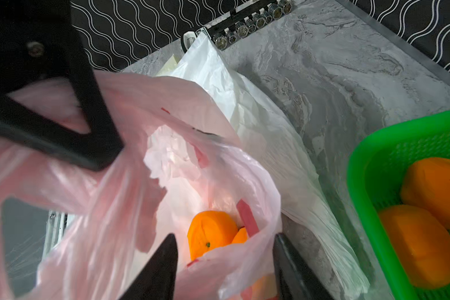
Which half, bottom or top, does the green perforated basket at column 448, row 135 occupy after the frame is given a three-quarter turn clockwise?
top
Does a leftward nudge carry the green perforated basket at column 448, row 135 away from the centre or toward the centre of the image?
toward the centre
